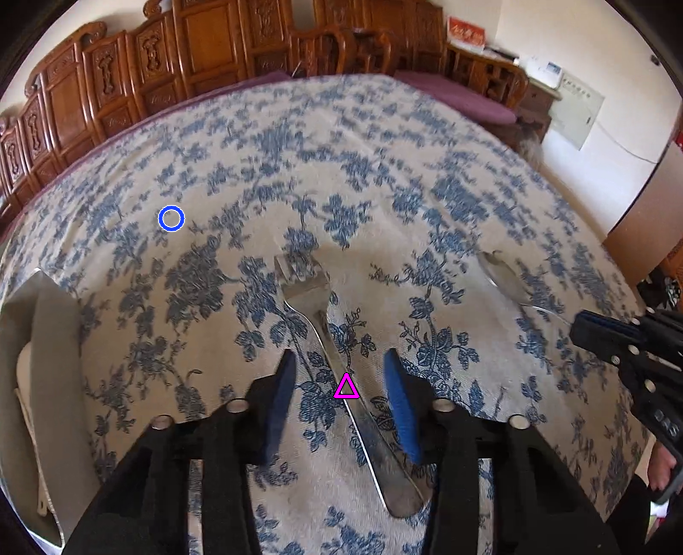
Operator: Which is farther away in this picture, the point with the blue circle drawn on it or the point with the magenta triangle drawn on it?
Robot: point with the blue circle drawn on it
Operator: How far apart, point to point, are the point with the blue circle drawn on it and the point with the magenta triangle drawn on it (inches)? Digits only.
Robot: 7.9
